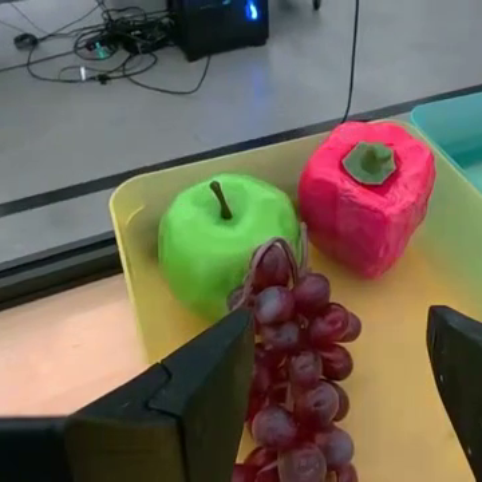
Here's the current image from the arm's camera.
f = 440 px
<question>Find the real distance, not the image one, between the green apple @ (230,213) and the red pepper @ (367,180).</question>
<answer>Around 7.3 centimeters.</answer>
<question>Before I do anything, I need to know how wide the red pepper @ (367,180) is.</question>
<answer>Around 6.9 centimeters.</answer>
